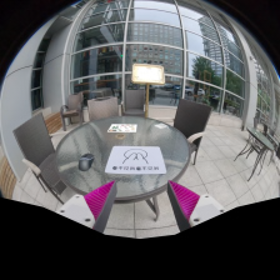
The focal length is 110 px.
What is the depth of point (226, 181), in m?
1.165
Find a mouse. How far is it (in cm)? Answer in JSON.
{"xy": [85, 163], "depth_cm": 44.4}
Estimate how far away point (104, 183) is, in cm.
38.9
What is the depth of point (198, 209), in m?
0.073
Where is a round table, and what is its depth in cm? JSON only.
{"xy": [169, 140], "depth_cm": 69.5}
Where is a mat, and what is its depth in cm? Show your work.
Pixel: (135, 158)
Edges: (108, 160), (163, 160)
Size in pixels = 163 - 108 = 55 px
Real size ≈ 26.7 cm
Depth = focal length · real size / size in pixels = 110 · 26.7 / 55 = 53.4 cm
